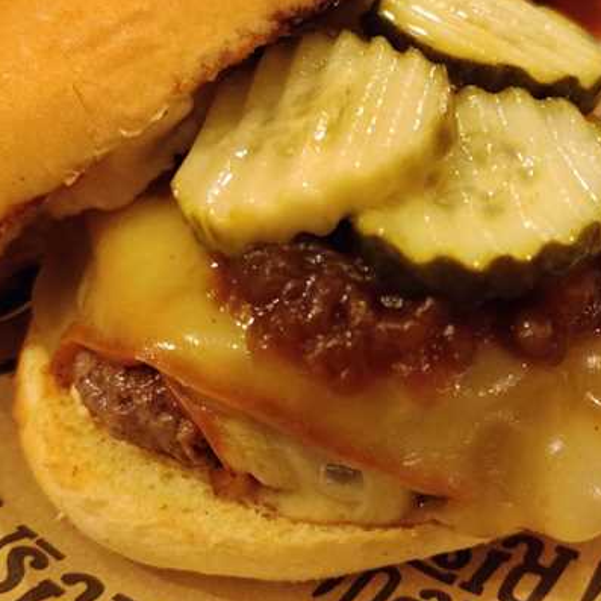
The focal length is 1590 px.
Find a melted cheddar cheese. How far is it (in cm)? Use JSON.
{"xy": [385, 423], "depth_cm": 24.9}
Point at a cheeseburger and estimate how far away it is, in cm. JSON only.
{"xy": [285, 241], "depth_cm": 24.7}
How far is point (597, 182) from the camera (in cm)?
24.8
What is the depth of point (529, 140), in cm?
25.2
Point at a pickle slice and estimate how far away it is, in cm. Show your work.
Position in the image: (312, 138)
Edge pixels: (179, 205), (445, 74)
Size in the image = √((445 − 179)² + (205 − 74)²) = 297 px
Actual size ≈ 4.6 cm
Distance from the camera = focal length × actual size ÷ size in the image = 1590 × 4.6 ÷ 297 = 24.6 cm
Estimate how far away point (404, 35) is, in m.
0.263
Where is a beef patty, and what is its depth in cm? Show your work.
Position in the image: (138, 407)
Edge pixels: (71, 362), (218, 465)
Size in the image = √((218 − 71)² + (465 − 362)²) = 179 px
Actual size ≈ 3.0 cm
Distance from the camera = focal length × actual size ÷ size in the image = 1590 × 3.0 ÷ 179 = 26.6 cm
